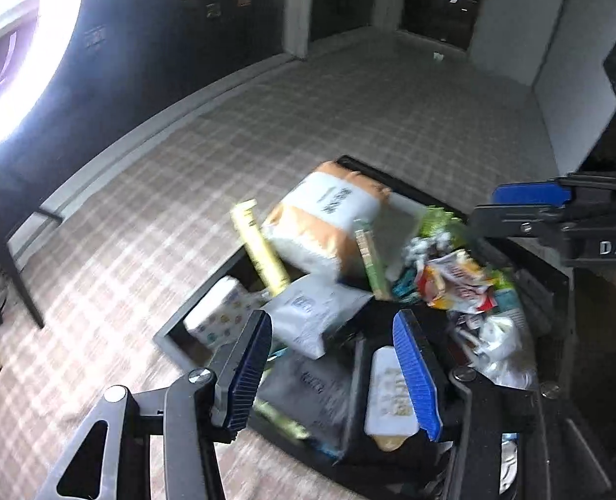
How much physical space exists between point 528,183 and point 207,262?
0.327m

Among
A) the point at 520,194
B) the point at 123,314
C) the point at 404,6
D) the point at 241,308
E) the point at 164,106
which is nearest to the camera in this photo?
the point at 520,194

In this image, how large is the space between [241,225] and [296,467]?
23.6cm

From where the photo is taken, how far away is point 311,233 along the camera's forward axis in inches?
10.42

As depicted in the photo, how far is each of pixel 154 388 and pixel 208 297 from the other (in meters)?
0.119

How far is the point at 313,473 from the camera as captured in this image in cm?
21.1

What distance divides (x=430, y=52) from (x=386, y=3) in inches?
13.69

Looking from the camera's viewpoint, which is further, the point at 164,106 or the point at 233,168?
the point at 164,106

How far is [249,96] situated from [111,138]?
0.306 metres

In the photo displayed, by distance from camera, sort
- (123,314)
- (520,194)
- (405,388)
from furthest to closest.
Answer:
(123,314)
(405,388)
(520,194)

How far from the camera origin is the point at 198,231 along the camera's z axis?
0.365 m

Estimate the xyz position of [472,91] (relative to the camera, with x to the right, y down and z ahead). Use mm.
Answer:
(499, -487, 738)

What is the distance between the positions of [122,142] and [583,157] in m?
0.934

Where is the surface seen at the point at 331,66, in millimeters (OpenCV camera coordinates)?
(55, -511, 732)

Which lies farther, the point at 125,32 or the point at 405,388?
the point at 125,32

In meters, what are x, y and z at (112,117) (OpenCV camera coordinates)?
(-0.355, -0.228, 0.421)

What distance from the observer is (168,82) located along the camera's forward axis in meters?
0.489

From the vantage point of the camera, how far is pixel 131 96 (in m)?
0.433

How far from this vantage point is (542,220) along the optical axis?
0.120 meters

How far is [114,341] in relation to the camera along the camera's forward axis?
271 millimetres

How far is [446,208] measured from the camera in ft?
1.117

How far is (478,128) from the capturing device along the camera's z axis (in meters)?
0.581

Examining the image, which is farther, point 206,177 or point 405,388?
point 206,177
